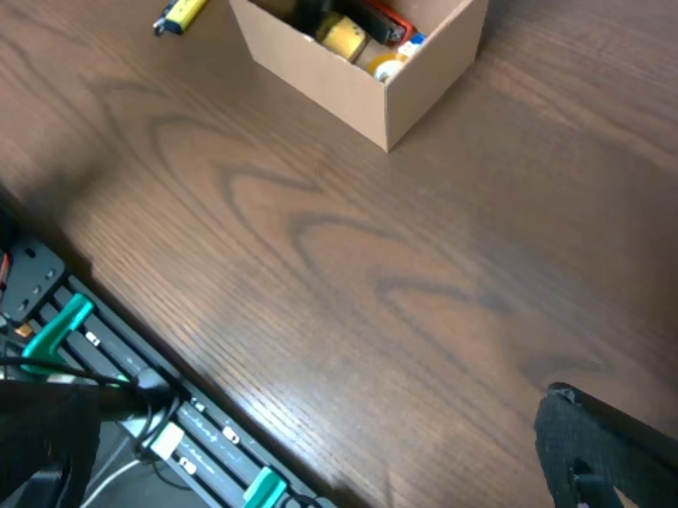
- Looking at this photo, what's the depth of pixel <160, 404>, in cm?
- 36.4 cm.
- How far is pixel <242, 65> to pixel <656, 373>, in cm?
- 47.7 cm.
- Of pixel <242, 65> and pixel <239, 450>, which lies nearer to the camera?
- Pixel <239, 450>.
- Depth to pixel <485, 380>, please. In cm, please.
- 37.1 cm.
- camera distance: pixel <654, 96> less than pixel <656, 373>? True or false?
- False.
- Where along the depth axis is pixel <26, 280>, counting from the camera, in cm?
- 40.6 cm.
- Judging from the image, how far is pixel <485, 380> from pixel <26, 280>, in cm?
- 41.5 cm.
